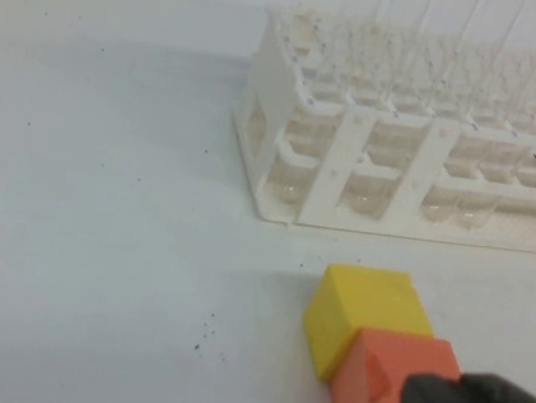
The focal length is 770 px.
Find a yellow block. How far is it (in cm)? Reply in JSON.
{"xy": [355, 296], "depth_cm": 31.6}
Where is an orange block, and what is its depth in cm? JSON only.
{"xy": [367, 381], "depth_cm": 28.8}
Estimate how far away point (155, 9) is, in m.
0.598
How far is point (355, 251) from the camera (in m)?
0.408
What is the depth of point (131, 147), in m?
0.440
